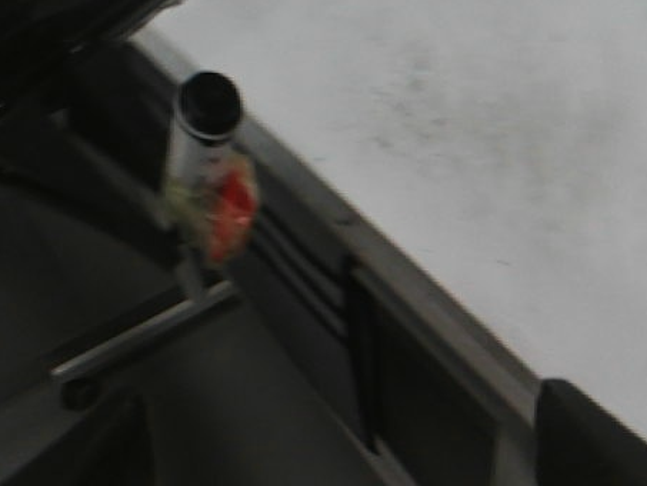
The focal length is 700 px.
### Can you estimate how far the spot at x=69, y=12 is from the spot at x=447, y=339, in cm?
20.2

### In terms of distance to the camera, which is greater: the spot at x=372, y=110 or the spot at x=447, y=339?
spot at x=372, y=110

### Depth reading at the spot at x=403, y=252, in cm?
34.5

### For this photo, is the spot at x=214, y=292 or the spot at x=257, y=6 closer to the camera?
spot at x=257, y=6

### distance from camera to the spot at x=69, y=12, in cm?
23.9

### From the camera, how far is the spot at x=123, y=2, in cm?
25.6

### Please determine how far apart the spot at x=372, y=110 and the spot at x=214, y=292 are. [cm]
111.8

